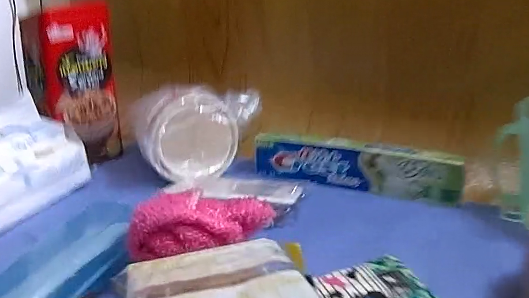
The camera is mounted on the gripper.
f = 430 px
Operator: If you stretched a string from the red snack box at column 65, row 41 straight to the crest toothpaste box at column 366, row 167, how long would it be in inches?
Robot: Best guess: 12.5 inches.
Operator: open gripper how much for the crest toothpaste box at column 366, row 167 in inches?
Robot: Maybe 1.6 inches.
